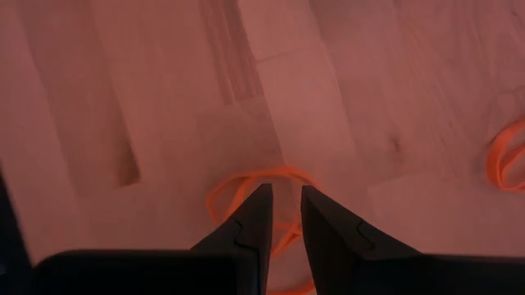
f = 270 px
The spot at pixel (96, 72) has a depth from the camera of 0.175 m.
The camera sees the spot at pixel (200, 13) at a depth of 0.171 m.
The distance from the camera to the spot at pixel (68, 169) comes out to 0.178 m.
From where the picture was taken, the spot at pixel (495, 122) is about 0.167 m away.
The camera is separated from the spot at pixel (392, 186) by 0.171 m.
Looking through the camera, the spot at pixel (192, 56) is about 0.172 m away.
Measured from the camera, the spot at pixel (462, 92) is 0.167 m away.
